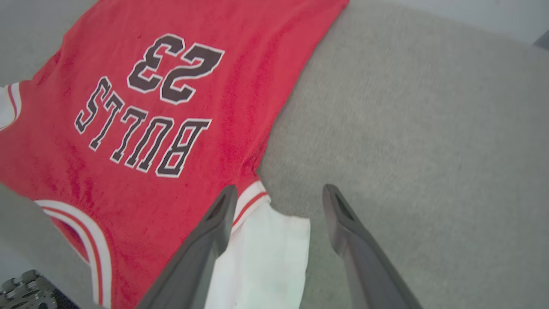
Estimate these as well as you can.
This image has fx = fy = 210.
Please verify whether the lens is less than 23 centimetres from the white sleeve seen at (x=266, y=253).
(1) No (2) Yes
2
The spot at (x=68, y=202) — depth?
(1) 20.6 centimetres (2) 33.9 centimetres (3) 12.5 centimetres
1
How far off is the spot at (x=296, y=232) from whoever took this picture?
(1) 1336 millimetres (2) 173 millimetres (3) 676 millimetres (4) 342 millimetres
2
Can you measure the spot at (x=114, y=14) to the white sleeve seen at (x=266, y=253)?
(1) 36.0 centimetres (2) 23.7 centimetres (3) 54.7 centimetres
1
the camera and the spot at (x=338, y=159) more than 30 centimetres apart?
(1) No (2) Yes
1
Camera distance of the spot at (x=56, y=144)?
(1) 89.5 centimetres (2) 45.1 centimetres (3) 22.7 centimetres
3
